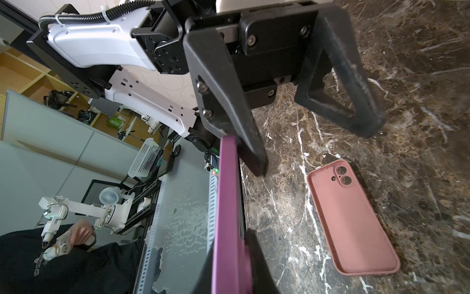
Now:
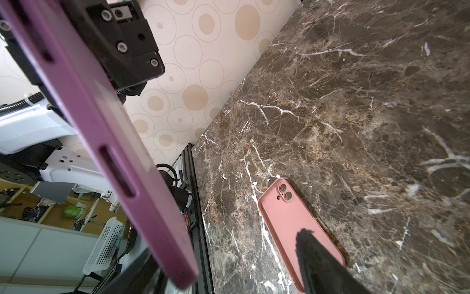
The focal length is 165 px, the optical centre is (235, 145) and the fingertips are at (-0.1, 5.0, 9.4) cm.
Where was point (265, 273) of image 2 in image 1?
[302, 240]
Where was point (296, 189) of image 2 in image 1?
[359, 177]
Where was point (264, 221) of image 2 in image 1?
[310, 195]
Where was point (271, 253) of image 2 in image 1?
[312, 226]
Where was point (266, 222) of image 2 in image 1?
[313, 197]
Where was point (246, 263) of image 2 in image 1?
[283, 224]
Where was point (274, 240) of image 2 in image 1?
[319, 216]
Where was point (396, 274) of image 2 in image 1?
out of view
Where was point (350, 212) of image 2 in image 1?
[426, 224]
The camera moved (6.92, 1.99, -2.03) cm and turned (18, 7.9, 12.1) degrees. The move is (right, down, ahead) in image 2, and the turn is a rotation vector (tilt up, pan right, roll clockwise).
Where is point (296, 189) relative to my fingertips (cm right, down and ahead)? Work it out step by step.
Match in image 1: (359, 177)
Lens distortion: small
Without the rotation = (359, 177) rotated by (-18, -7.9, -12.1) degrees = (344, 204)
Disparity in x = 344 - 296 = 48 px
Pixels from centre = 344 - 235 = 109 px
Depth = (focal length * move right - pixels from centre * move ahead) / disparity = (165 * 6.92 - 109 * (-2.03)) / 48 = (1141.8 - (-221.27)) / 48 = 1363.07 / 48 = 28.4 cm
Right of the camera ≈ 10.6 cm
Down from the camera ≈ 7.1 cm
Offset = (right, down, depth) - fingertips = (10.6, 7.1, 28.4) - (-0.1, 5.0, 9.4) = (10.7, 2.1, 19.0) cm
Between the fingers? no
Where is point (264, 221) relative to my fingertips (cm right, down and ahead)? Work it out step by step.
Match in image 1: (310, 195)
Lens distortion: small
Without the rotation = (310, 195) rotated by (-18, -7.9, -12.1) degrees = (307, 237)
Disparity in x = 307 - 264 = 43 px
Pixels from centre = 307 - 235 = 72 px
Depth = (focal length * move right - pixels from centre * move ahead) / disparity = (165 * 6.92 - 72 * (-2.03)) / 43 = (1141.8 - (-146.16)) / 43 = 1287.96 / 43 = 30.0 cm
Right of the camera ≈ 5.3 cm
Down from the camera ≈ 13.0 cm
Offset = (right, down, depth) - fingertips = (5.3, 13.0, 30.0) - (-0.1, 5.0, 9.4) = (5.4, 8.0, 20.6) cm
Between the fingers? no
